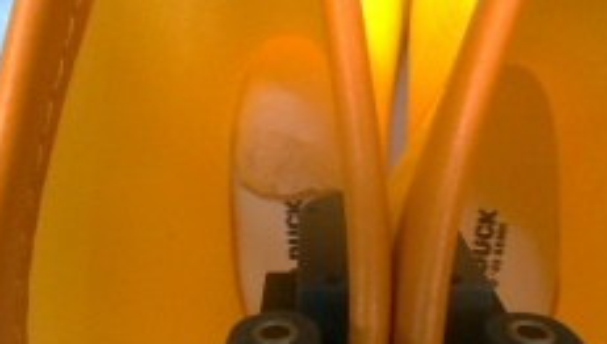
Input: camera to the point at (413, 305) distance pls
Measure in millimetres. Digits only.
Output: 75
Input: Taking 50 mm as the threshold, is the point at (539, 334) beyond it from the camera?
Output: Yes
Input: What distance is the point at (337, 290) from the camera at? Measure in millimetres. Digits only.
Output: 79
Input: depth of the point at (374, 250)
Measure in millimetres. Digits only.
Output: 77
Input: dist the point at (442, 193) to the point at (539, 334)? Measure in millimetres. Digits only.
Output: 22
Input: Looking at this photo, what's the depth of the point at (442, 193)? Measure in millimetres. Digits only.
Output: 78
